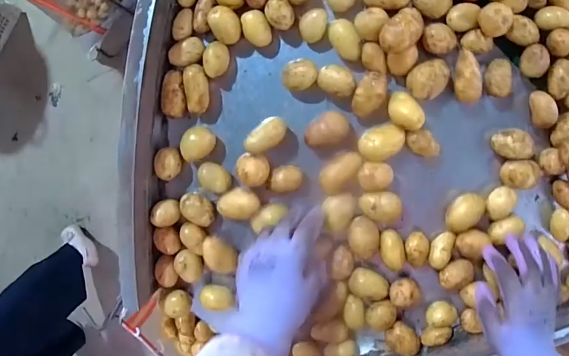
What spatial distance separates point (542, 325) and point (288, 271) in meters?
0.295

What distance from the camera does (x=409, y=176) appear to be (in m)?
0.483

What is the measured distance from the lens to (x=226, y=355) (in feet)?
1.136

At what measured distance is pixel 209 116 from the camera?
512 millimetres

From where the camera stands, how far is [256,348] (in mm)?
357

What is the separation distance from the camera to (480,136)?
47.5 cm

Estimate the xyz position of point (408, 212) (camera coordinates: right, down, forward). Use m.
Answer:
(0.159, 0.043, 0.499)

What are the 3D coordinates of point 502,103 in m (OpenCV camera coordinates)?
(0.272, -0.108, 0.458)

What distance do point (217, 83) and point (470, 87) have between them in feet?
1.007

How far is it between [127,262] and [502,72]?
508 mm

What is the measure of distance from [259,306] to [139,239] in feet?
0.610

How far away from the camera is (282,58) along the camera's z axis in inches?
19.24

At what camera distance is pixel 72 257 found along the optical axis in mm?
1218

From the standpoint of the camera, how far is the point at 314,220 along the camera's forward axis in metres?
0.462

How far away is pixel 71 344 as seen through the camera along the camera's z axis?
1244 mm

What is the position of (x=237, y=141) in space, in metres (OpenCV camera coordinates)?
(-0.061, -0.048, 0.509)
